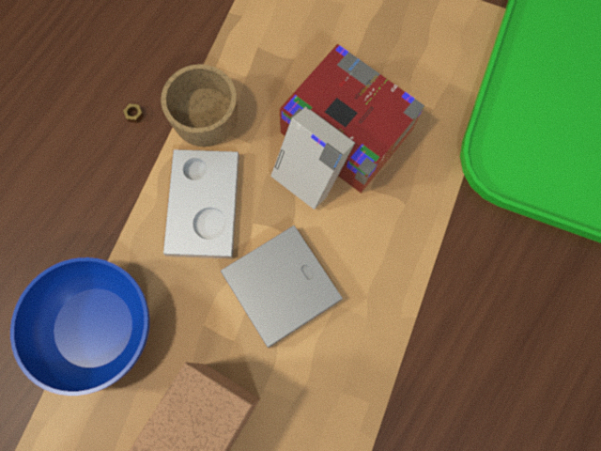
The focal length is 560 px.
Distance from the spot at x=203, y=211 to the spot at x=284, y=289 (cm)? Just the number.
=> 11
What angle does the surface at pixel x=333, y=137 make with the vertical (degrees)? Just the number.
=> 66
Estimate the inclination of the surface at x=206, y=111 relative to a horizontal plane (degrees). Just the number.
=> 0
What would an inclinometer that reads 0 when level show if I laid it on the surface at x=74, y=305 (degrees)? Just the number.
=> 0
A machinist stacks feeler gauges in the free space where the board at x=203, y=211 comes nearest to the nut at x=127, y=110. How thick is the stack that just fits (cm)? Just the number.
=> 5
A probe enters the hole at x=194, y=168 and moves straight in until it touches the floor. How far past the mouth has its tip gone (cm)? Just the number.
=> 1
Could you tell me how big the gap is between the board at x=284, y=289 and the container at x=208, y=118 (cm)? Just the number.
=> 11
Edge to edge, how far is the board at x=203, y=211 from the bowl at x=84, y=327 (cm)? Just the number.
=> 4
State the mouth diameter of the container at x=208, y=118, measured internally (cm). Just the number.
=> 6
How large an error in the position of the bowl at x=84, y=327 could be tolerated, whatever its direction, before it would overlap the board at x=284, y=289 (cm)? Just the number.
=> 7
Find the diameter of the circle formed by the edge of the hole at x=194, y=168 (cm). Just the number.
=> 2
